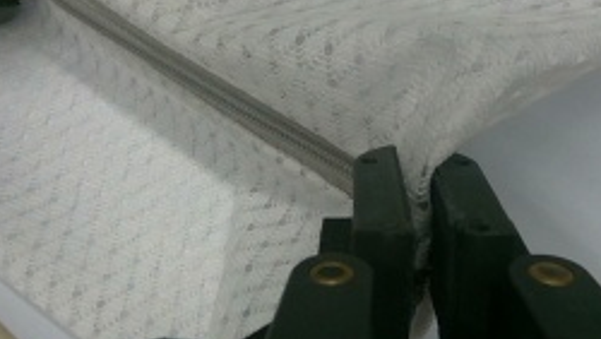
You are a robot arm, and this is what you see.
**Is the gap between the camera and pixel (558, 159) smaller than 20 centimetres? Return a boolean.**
True

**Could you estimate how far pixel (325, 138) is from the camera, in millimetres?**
129 millimetres

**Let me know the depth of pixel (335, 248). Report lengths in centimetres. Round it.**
9 centimetres

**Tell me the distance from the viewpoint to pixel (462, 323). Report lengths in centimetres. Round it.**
7 centimetres

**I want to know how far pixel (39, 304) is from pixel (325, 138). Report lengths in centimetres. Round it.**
8 centimetres

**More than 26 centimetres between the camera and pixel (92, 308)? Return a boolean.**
False

